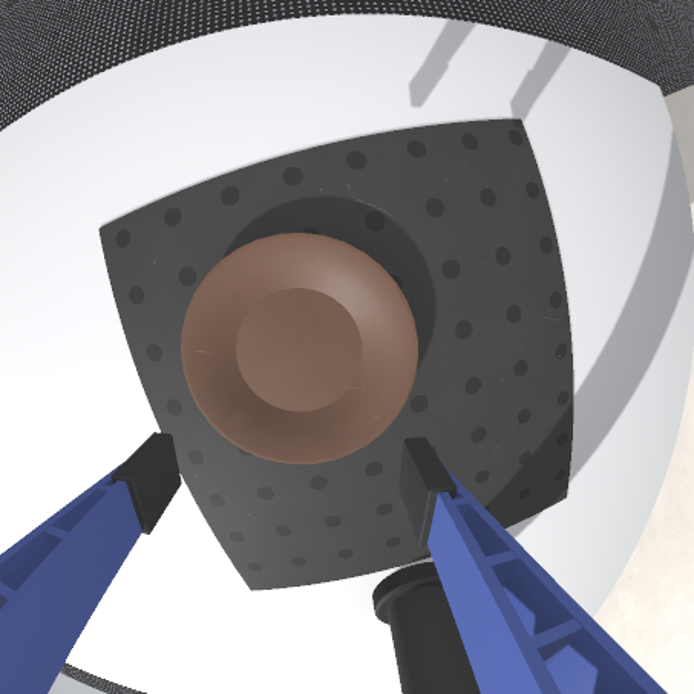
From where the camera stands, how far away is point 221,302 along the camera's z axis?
0.184 meters

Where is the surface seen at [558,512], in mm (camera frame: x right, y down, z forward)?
(217, 171, 267)

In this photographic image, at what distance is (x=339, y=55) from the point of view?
0.549 ft

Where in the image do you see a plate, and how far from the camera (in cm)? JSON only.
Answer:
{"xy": [299, 348], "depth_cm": 20.2}

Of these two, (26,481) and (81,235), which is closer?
(81,235)

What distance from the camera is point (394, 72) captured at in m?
0.173

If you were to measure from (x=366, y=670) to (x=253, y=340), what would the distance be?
482mm

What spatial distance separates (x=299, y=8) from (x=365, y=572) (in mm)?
1468

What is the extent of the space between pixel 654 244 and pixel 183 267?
0.409 meters

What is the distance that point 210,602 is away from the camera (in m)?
0.259

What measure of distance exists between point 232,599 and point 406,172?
1.328 feet

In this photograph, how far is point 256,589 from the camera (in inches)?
9.96

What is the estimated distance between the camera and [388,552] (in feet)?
0.823

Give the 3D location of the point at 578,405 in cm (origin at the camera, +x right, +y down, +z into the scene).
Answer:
(20.0, 5.3, 23.9)

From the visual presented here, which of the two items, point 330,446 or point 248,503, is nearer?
point 330,446

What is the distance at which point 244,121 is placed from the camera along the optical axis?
17.4cm

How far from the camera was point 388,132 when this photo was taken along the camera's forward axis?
0.596 ft
